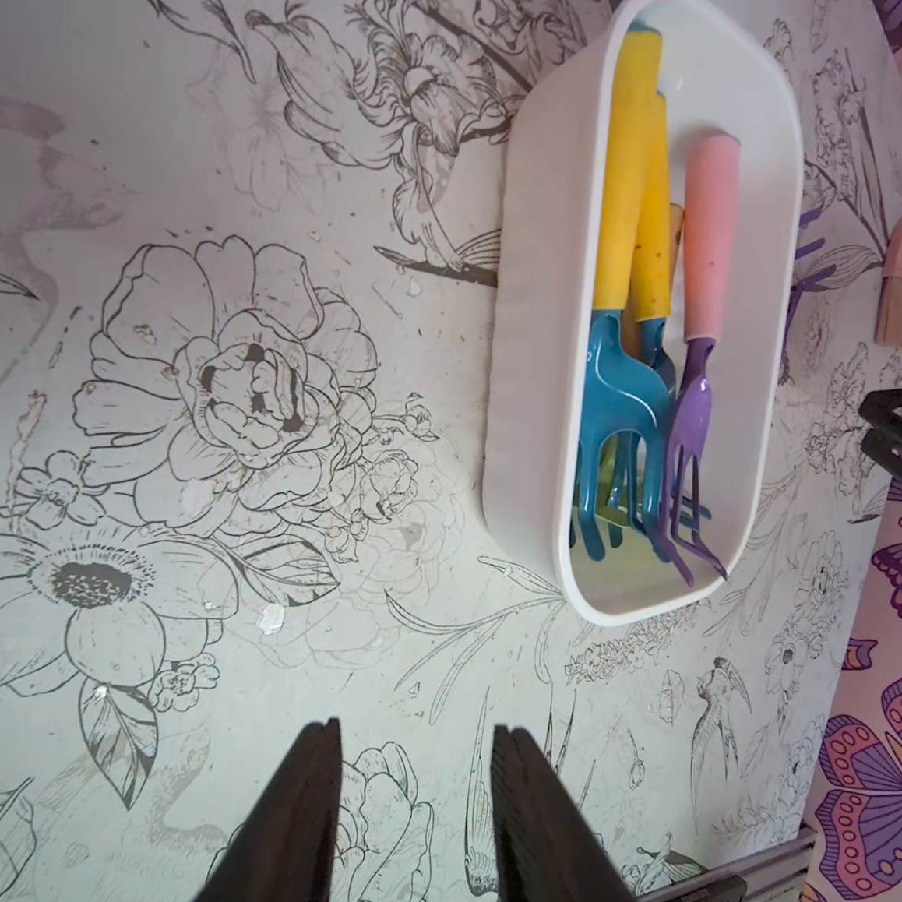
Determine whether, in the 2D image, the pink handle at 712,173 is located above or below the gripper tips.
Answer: above
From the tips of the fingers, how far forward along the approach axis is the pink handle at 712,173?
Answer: 24.6 cm
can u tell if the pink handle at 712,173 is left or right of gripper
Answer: right
